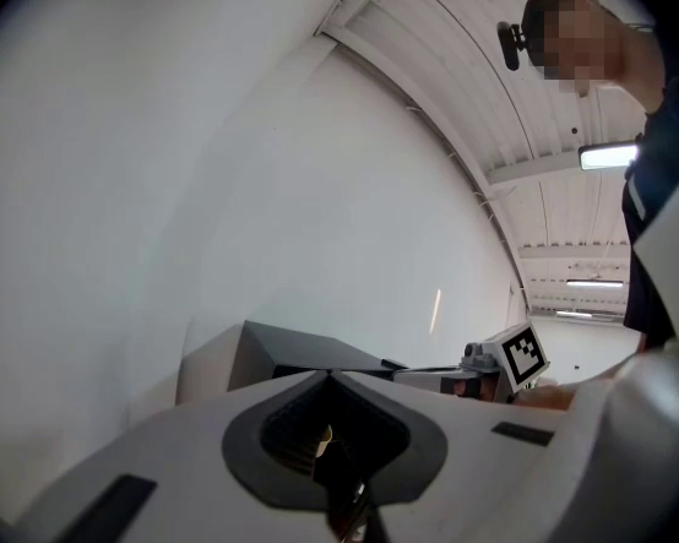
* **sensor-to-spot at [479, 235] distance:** 1726 mm
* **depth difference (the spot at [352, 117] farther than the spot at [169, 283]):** 453 mm
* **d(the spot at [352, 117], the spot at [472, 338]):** 2127 mm
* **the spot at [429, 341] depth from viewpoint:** 1143 mm
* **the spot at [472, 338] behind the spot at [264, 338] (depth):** 1221 mm
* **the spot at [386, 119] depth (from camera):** 999 mm
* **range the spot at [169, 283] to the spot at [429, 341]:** 1388 mm
